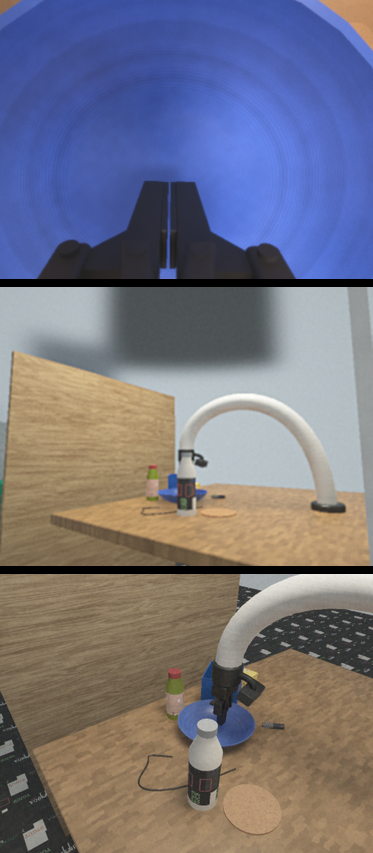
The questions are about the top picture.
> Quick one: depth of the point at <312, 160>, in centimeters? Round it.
12 centimeters.
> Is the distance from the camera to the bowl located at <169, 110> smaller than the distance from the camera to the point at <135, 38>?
No.
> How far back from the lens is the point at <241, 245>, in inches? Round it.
6 inches.
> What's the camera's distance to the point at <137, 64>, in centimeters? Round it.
10 centimeters.
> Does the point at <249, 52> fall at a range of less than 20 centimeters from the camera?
Yes.
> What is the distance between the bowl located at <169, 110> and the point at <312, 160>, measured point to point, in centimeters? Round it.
7 centimeters.
